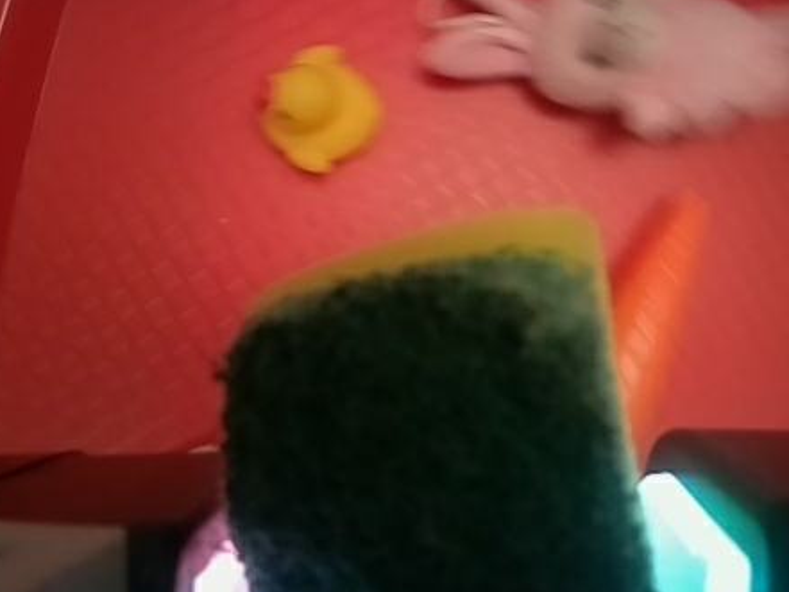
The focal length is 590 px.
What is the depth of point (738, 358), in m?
0.209
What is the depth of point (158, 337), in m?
0.189
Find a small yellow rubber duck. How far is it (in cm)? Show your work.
Location: (321, 117)
Opposite edges: (275, 145), (360, 76)
Size in pixels = sqrt((360 - 275)^2 + (145 - 76)^2) = 109 px
Actual size ≈ 3.3 cm
Depth = focal length * actual size / size in pixels = 590 * 3.3 / 109 = 17.9 cm
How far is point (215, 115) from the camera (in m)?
0.186
